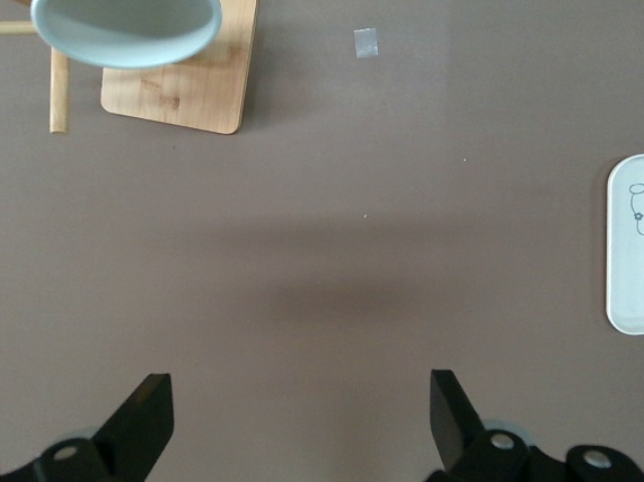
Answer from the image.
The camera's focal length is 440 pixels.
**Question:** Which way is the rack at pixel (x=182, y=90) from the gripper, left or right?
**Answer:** left

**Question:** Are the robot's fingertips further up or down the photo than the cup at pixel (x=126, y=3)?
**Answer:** down

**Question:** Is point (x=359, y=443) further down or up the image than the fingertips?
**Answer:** down

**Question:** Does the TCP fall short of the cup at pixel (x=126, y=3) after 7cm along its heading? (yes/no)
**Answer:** yes

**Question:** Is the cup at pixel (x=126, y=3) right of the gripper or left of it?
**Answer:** left

